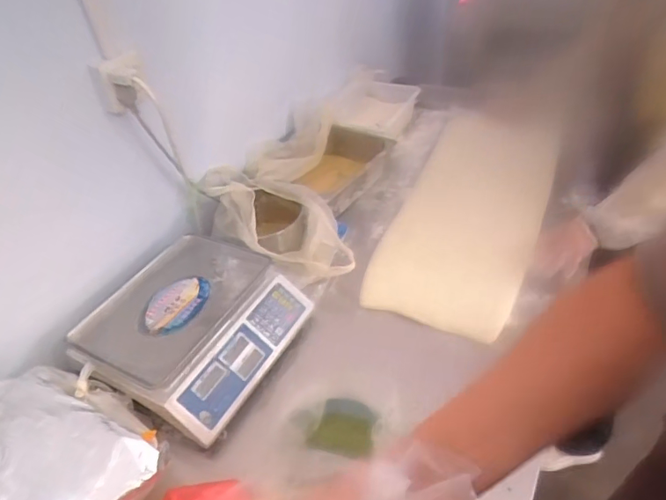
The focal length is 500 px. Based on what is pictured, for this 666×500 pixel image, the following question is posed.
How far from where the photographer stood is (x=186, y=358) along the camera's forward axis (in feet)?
2.73

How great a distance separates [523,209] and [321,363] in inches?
37.68

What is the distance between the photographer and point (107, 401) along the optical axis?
77.8cm

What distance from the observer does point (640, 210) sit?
3.011 ft

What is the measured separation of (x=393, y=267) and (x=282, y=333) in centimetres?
29.2

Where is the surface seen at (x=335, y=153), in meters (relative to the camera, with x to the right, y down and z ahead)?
(0.007, -0.275, 1.420)

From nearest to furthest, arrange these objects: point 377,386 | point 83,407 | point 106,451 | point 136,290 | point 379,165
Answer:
point 106,451 < point 83,407 < point 377,386 < point 136,290 < point 379,165

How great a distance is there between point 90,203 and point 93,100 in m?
0.23

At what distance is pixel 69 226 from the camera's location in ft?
3.31

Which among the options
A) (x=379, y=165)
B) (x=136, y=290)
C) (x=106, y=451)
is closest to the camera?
(x=106, y=451)

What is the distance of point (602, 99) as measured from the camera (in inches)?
44.04

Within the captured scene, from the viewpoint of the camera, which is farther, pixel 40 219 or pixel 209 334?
pixel 40 219

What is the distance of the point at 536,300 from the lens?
98.6 cm

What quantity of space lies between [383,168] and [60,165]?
2.439 feet

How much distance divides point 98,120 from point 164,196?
0.701 feet

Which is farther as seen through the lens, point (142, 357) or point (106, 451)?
point (142, 357)

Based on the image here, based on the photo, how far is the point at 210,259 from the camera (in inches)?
38.79

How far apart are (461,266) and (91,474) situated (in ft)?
2.58

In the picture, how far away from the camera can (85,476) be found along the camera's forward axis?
0.62 metres

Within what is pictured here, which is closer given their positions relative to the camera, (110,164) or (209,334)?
(209,334)

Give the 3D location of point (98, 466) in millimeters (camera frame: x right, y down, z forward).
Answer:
(-297, 274, 626)

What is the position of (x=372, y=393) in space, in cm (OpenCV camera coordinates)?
(6.5, 23.6, 82.3)

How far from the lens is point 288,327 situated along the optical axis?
944 mm
